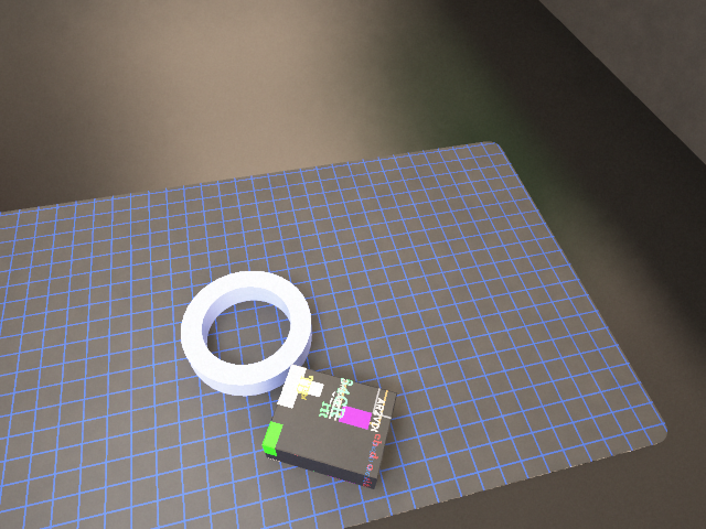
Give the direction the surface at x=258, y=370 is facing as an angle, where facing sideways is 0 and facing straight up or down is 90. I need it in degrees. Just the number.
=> 90
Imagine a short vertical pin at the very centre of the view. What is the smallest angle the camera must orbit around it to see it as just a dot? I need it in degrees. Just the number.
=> 35
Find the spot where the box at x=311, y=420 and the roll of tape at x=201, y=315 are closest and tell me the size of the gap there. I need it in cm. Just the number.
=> 0.4
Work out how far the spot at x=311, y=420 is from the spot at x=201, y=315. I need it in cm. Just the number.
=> 13.8
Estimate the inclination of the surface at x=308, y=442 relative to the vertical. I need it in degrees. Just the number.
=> 90
